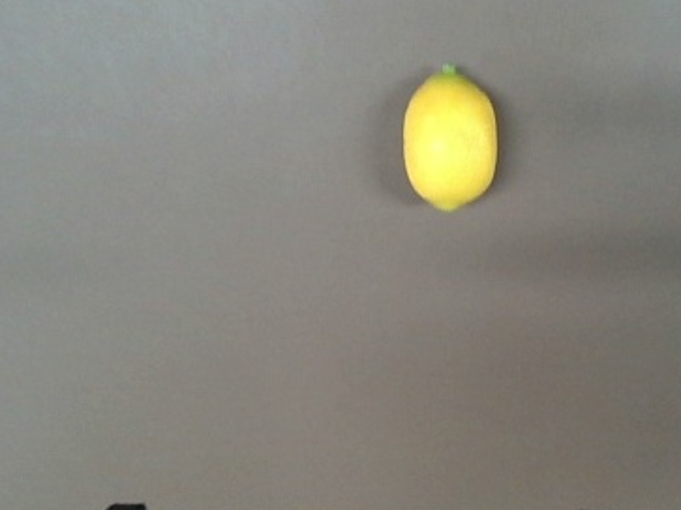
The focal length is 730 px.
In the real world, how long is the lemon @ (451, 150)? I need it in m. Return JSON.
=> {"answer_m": 0.092}
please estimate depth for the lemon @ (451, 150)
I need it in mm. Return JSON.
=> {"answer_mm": 453}
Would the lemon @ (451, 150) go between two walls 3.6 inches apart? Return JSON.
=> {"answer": true}
